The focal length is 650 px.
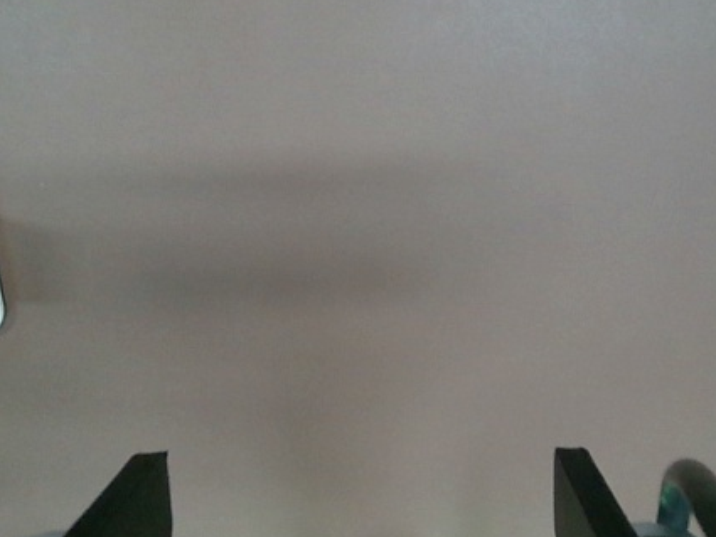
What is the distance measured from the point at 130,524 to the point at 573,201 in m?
0.536

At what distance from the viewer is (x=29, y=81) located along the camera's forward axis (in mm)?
631

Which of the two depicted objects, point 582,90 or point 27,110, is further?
point 27,110

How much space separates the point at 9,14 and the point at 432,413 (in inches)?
22.16

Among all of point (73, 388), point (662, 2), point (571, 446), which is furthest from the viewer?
point (73, 388)

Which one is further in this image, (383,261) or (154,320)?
(154,320)

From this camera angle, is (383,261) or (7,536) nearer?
(383,261)

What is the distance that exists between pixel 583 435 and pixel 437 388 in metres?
0.159

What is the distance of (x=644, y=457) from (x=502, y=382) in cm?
16.9

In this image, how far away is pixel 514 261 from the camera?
621 mm

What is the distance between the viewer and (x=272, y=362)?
686 millimetres

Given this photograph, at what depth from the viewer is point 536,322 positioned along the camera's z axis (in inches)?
25.06

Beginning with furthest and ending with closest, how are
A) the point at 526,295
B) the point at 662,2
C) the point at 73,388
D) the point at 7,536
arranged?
the point at 7,536
the point at 73,388
the point at 526,295
the point at 662,2

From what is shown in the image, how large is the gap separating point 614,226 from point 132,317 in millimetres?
490

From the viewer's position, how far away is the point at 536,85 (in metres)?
0.570

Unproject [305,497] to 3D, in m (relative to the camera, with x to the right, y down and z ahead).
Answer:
(-0.055, 0.247, 0.730)

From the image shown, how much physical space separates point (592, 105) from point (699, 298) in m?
0.217

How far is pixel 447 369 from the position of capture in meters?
0.664

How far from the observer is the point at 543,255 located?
61.6cm

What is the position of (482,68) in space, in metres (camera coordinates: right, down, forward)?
(0.113, -0.181, 0.572)

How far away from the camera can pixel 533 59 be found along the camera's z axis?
564 mm

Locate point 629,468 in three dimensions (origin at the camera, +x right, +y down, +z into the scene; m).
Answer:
(0.282, 0.208, 0.671)

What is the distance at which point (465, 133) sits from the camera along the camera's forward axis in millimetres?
592
